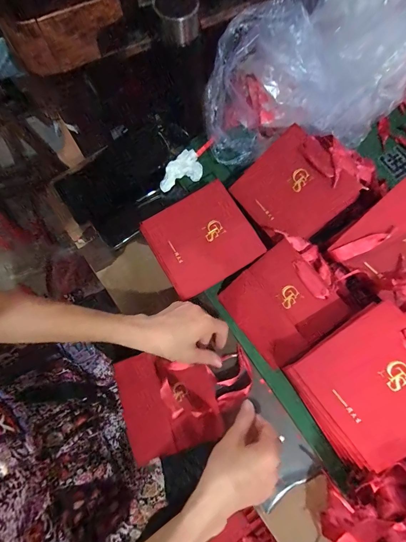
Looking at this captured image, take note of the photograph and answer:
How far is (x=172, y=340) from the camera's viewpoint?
36.7 centimetres

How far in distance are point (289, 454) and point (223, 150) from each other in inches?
18.89

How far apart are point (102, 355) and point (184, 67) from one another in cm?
51.8

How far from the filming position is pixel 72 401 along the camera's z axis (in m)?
0.424

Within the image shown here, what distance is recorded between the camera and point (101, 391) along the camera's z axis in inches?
19.31

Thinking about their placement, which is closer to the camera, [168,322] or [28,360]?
[168,322]

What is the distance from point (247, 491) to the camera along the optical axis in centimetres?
31.2

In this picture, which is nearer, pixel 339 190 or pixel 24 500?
pixel 24 500

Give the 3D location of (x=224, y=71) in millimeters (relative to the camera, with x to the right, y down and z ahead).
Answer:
(30, -276, 397)

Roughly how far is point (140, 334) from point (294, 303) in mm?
220

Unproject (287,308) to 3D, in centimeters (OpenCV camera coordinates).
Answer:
(12.3, 5.5, 41.6)

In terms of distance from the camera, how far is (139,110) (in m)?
0.539

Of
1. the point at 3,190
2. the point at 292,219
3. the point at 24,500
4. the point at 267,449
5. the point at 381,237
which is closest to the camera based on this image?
the point at 24,500

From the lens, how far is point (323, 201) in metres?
0.419

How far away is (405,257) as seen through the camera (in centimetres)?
38.2

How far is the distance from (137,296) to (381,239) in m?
0.369

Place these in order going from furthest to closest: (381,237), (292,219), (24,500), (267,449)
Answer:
(292,219) → (381,237) → (267,449) → (24,500)

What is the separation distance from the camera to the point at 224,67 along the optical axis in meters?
0.396

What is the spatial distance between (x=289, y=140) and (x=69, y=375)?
0.496m

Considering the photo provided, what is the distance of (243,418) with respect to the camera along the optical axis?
1.211 feet

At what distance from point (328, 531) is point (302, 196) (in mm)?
437

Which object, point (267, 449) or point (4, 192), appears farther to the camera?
point (4, 192)

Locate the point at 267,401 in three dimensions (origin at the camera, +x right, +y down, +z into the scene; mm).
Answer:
(98, 198, 435)
